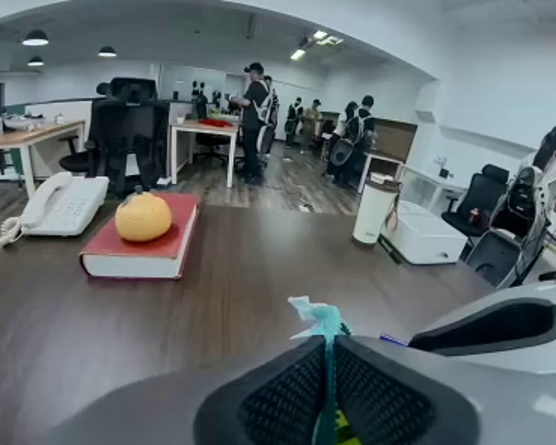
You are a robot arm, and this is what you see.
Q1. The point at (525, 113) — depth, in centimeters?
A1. 139.3

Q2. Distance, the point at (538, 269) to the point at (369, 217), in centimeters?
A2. 228.0

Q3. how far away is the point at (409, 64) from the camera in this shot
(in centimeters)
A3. 233.2

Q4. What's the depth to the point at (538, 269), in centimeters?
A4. 120.4

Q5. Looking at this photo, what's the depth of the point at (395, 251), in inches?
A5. 21.9

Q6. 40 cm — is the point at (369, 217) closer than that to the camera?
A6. No

